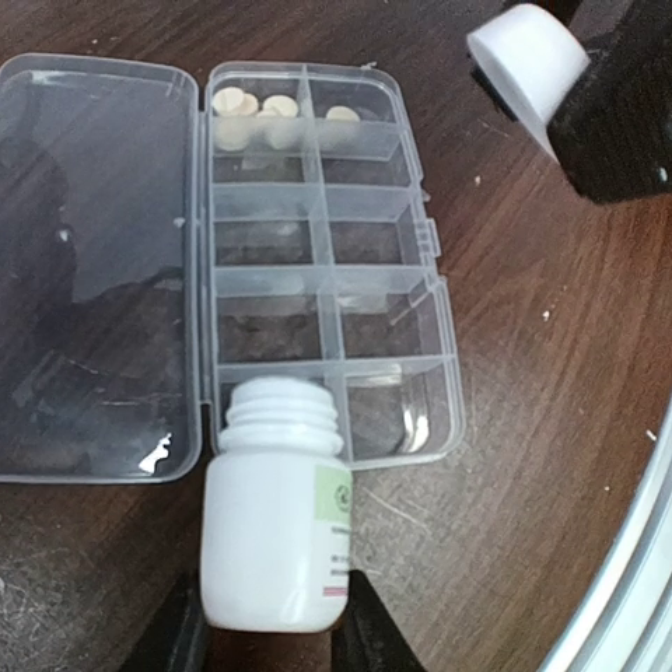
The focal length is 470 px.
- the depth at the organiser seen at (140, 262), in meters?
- approx. 0.136 m
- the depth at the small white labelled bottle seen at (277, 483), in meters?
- approx. 0.078 m
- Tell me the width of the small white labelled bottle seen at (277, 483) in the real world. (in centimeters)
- approx. 2.6 cm
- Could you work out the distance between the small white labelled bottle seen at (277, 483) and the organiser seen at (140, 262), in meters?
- approx. 0.085 m
